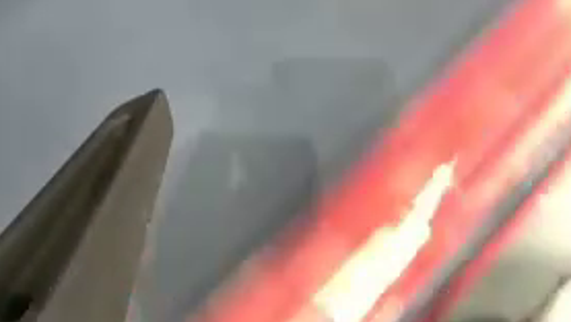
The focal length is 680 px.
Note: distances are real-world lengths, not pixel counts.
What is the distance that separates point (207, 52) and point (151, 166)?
5.71 inches

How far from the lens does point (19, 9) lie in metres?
0.279

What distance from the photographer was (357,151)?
238 mm

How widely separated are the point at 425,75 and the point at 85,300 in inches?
6.99

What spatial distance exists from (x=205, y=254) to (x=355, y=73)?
0.085 meters

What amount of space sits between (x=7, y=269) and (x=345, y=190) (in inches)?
6.10

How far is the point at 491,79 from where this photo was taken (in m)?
0.250

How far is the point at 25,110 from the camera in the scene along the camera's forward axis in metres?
0.262

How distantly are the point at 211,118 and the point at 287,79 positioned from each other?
0.103 feet

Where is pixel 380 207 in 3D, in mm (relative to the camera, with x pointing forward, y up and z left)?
(243, -17, -35)

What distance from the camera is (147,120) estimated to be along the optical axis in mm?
120

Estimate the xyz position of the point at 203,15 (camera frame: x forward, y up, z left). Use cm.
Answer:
(26.8, 5.6, 3.1)

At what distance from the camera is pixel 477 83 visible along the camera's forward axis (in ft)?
0.808

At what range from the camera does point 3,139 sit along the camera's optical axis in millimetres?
259

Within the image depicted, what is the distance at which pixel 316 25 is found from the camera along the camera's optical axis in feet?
0.853

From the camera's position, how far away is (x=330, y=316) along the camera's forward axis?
0.252 meters

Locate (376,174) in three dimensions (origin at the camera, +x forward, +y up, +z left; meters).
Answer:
(0.235, -0.005, -0.032)

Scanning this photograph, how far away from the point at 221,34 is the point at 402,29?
70 mm
